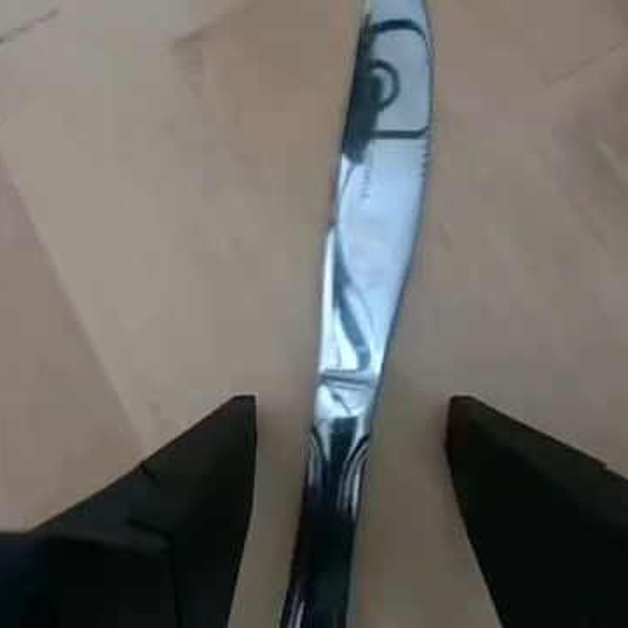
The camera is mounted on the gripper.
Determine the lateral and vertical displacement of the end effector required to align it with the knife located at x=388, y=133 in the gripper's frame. 0.8 cm right, 5.0 cm up
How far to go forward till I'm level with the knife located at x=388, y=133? Roughly 3.3 cm
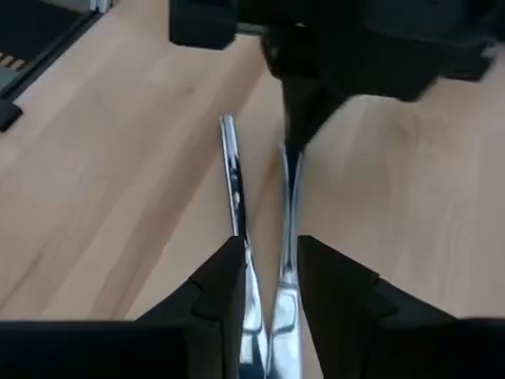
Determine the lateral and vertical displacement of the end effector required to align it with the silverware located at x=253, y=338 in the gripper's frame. 0.2 cm left, 9.1 cm down
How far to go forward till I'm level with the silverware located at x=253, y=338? Roughly 5.5 cm
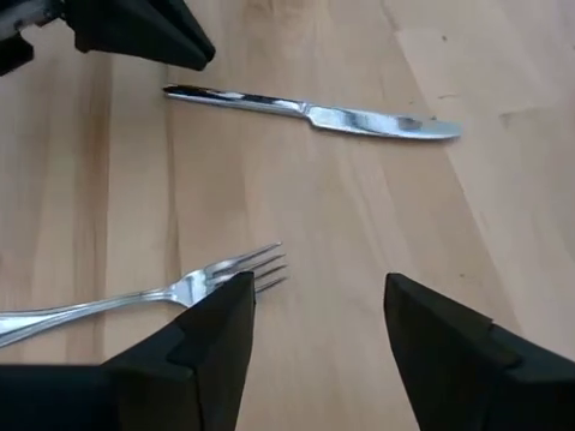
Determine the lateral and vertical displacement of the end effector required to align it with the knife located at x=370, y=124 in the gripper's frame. 5.1 cm right, 2.0 cm up
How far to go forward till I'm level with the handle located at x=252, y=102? Roughly 21.0 cm
